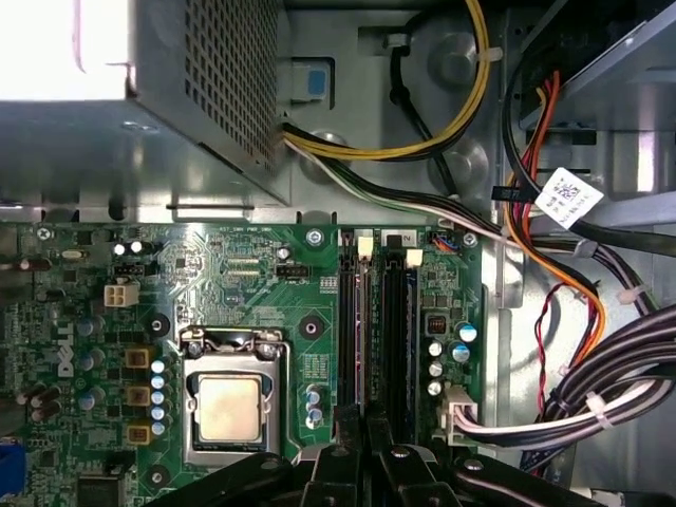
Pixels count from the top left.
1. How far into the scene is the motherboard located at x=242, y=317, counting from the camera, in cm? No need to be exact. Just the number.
20
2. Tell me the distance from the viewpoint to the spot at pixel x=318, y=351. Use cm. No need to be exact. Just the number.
20
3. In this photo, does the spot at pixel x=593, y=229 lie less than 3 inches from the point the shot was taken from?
No.
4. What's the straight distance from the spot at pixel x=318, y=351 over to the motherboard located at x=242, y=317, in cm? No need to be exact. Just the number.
4
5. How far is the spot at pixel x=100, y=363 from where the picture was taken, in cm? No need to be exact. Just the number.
20
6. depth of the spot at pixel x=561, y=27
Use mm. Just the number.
135
